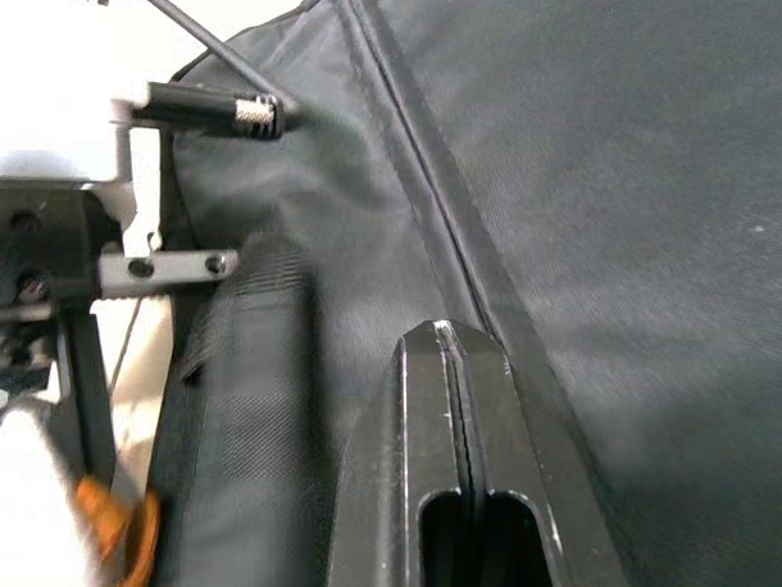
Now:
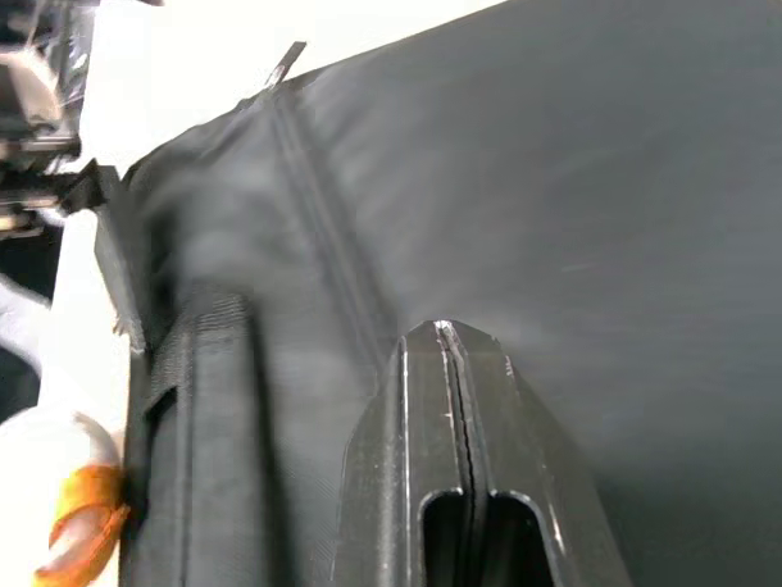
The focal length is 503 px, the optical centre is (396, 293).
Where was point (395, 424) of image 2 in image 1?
on the gripper
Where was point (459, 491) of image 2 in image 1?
on the gripper
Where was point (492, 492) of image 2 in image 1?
on the gripper
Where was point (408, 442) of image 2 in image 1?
on the gripper
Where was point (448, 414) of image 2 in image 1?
on the gripper
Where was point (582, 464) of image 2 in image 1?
on the gripper
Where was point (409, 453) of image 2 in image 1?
on the gripper
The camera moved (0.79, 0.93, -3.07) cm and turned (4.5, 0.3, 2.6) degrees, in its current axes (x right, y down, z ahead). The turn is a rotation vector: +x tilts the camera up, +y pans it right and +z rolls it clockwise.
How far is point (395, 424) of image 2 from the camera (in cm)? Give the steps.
Match in image 1: it moves with the camera, so can't triangulate
Depth ≈ 6.6 cm
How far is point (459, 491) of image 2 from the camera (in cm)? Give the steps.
Match in image 1: it moves with the camera, so can't triangulate
Depth ≈ 5.6 cm
